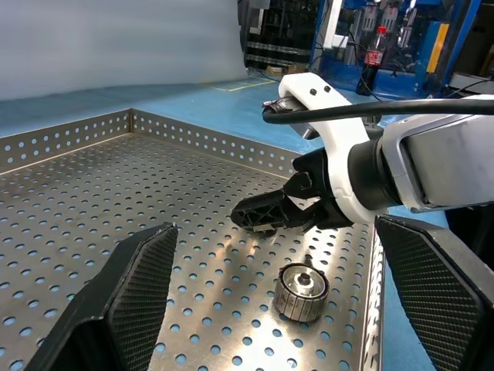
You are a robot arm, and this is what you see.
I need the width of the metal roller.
3.4 cm
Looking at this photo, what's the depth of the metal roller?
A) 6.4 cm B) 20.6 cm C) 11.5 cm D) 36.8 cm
B
